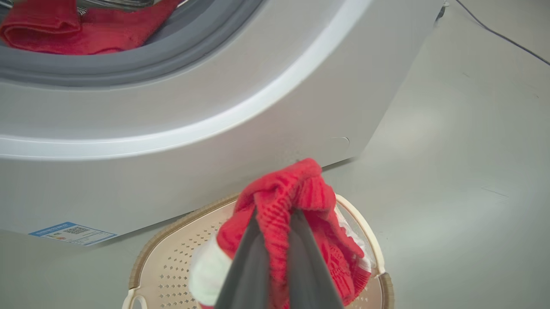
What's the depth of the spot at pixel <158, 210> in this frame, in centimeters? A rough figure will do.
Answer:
29 cm
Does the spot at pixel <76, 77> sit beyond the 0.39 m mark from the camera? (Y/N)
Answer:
N
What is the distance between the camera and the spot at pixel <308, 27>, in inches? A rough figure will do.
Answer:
7 in
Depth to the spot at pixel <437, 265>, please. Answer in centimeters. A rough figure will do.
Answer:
41 cm
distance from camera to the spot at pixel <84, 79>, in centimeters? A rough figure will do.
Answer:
16 cm
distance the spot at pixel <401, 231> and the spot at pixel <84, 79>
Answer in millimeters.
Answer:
529 mm
